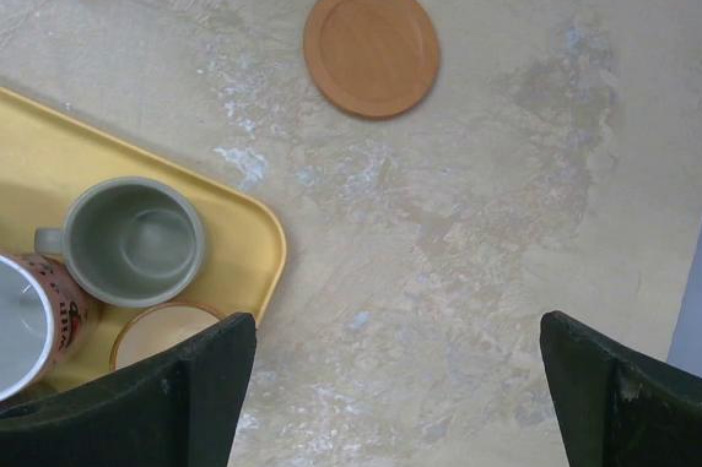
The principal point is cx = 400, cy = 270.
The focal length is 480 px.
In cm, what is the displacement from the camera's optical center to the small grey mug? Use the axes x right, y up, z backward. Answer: (-15.9, 1.6, -28.2)
